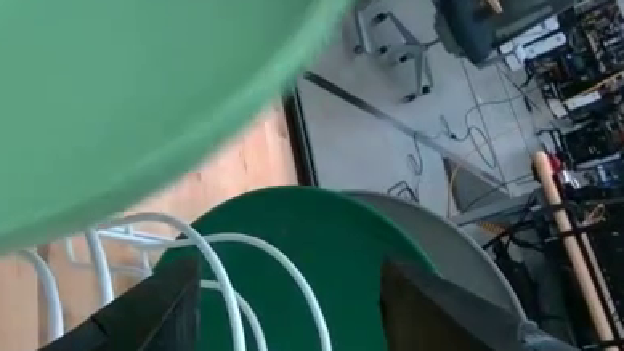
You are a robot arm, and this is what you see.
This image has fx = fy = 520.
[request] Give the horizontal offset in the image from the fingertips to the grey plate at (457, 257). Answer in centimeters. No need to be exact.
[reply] 14cm to the right.
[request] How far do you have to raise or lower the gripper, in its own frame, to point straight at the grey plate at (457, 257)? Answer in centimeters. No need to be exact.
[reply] 12cm down.
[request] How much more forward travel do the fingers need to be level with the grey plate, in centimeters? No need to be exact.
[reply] About 22cm.
